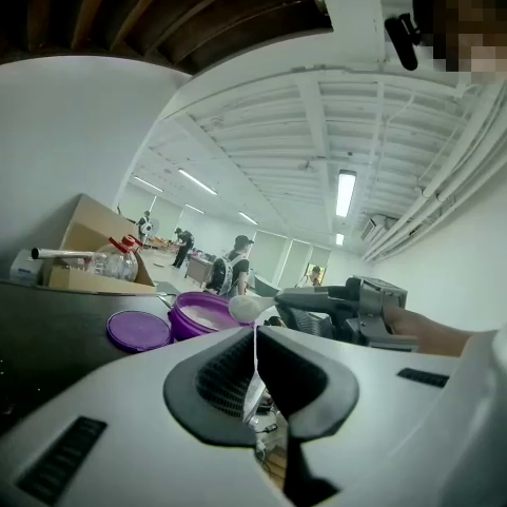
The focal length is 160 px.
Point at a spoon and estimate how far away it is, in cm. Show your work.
Position in the image: (247, 308)
Opposite edges: (229, 309), (266, 309)
Size in pixels = 266 - 229 = 37 px
True size ≈ 5.0 cm
Depth = focal length * true size / size in pixels = 160 * 5.0 / 37 = 21.6 cm
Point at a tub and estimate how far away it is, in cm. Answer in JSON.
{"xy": [199, 314], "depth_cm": 32.8}
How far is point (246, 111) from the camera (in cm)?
145.5
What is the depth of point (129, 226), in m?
1.145
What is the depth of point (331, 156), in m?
1.698
